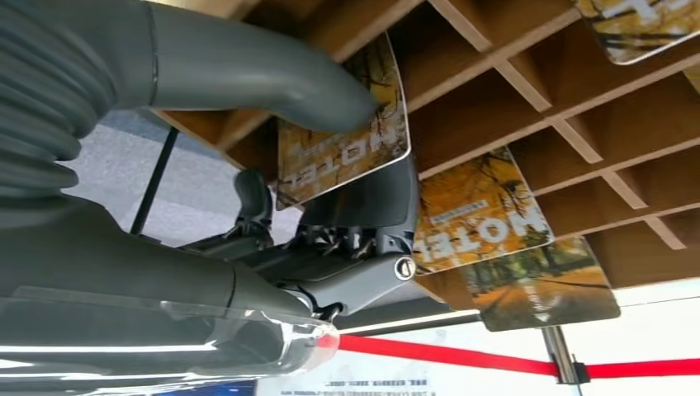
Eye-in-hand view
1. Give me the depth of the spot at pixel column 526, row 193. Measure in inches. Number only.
5.8
